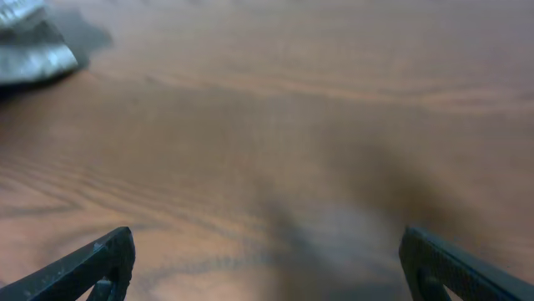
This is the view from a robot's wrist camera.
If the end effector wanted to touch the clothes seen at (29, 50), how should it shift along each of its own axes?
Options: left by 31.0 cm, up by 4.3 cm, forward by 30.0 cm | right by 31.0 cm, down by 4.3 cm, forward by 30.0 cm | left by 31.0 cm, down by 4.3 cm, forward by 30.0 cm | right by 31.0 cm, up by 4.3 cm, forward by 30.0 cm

left by 31.0 cm, up by 4.3 cm, forward by 30.0 cm

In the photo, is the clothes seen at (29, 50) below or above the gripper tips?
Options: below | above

above

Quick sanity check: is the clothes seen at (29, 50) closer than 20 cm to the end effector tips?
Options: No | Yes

No

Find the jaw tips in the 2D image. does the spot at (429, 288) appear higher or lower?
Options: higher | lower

lower

